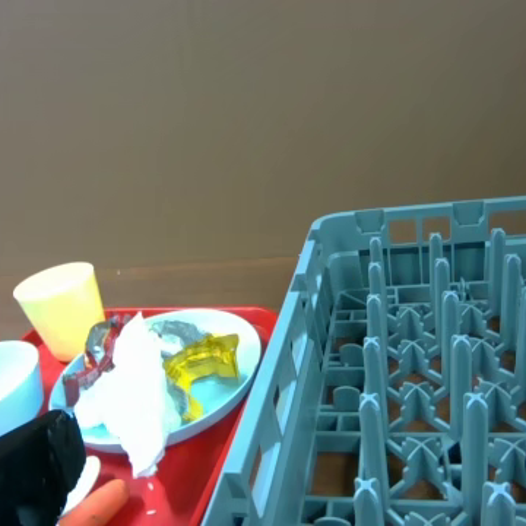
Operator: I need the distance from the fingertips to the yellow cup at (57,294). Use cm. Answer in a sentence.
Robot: The gap between the jaw tips and the yellow cup at (57,294) is about 42 cm.
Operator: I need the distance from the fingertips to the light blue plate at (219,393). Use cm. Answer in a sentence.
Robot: The gap between the jaw tips and the light blue plate at (219,393) is about 30 cm.
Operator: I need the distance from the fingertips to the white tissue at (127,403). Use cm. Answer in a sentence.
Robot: The gap between the jaw tips and the white tissue at (127,403) is about 28 cm.
